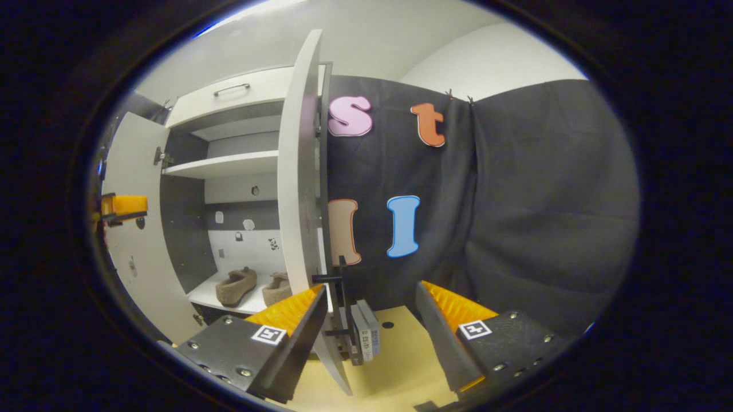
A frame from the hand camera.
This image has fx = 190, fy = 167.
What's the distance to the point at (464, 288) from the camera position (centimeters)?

80.6 centimeters

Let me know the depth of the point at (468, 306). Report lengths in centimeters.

8.9 centimeters

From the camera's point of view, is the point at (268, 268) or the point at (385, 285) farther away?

The point at (385, 285)

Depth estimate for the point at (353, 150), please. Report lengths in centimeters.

69.9 centimeters

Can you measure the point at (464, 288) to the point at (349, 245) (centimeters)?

68.1 centimeters

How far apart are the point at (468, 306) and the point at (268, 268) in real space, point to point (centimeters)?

70.2 centimeters

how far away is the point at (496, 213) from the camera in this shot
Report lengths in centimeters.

66.7 centimeters

